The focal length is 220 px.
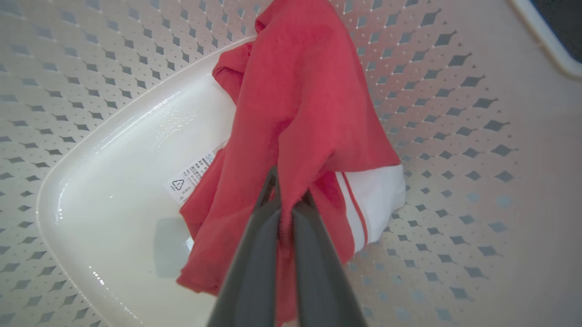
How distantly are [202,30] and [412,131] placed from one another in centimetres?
15.6

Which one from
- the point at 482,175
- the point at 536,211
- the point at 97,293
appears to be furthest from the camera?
the point at 97,293

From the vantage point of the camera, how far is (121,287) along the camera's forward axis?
17.4 centimetres

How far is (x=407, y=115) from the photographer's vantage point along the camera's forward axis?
138mm

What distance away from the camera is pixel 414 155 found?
14.5 centimetres

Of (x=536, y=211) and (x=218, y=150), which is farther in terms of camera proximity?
(x=218, y=150)

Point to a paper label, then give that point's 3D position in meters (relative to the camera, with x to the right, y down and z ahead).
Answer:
[193, 175], at (-0.082, 0.015, 0.185)

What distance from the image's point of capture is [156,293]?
0.587 feet

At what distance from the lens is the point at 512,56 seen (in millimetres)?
83

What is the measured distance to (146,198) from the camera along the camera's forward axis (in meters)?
0.179

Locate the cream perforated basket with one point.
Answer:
(454, 113)

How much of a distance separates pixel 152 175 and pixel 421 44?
20.5 cm

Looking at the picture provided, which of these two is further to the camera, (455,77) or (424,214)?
(424,214)

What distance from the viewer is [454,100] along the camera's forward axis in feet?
0.361

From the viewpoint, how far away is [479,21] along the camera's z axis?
0.085 metres

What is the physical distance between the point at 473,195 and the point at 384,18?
10.4 centimetres

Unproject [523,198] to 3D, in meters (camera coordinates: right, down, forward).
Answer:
(0.103, 0.019, 0.095)

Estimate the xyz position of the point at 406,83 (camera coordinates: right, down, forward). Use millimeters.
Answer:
(66, -42, 128)

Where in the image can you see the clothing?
(304, 113)

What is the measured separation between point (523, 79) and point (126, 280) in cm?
27.9
